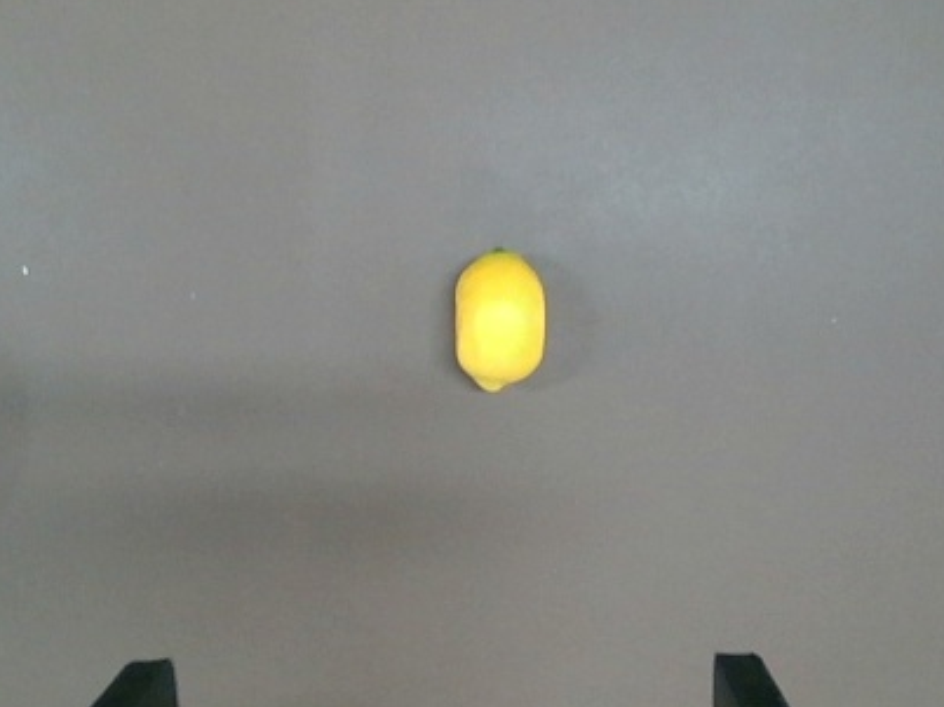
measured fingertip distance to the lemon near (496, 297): 16.0 inches
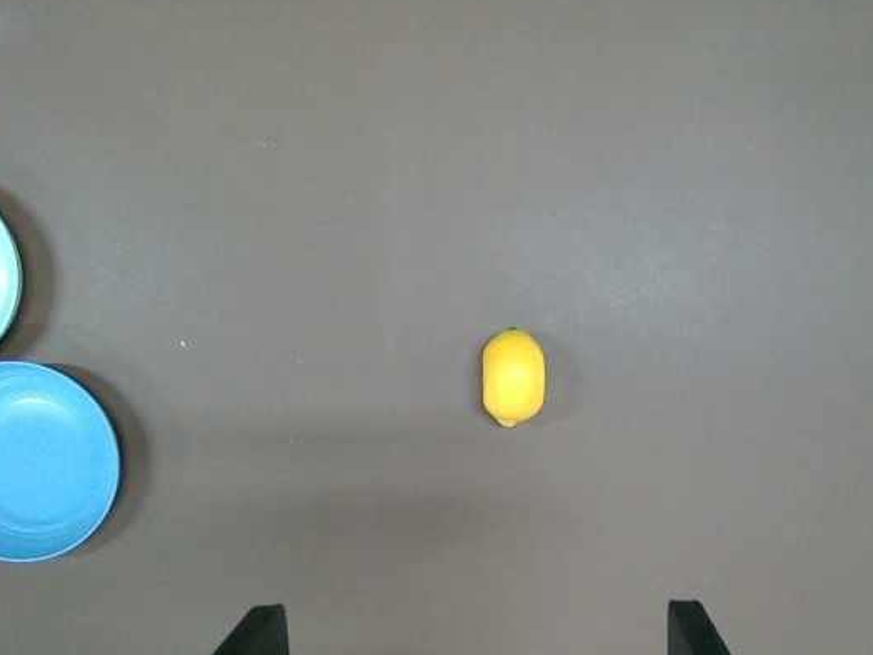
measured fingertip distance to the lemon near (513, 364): 16.3 inches
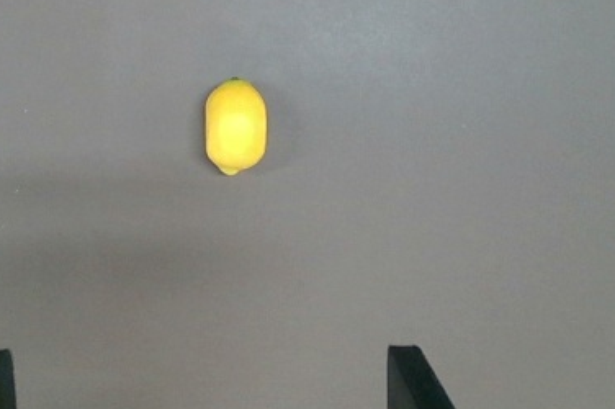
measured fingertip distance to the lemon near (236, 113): 16.3 inches
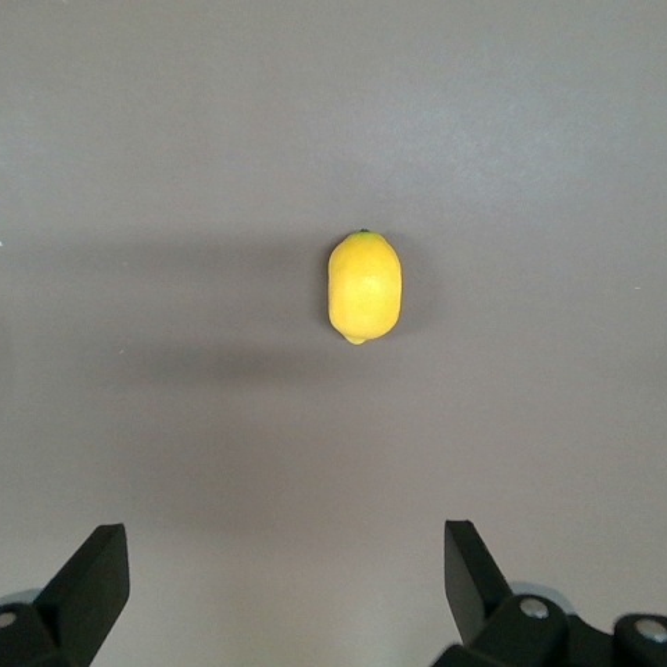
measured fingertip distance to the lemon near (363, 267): 10.4 inches
